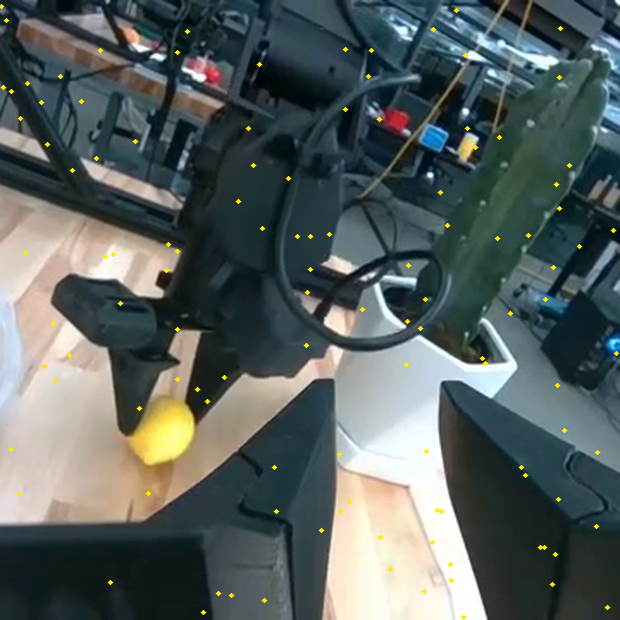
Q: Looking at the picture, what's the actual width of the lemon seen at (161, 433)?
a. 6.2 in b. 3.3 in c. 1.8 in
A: c. 1.8 in
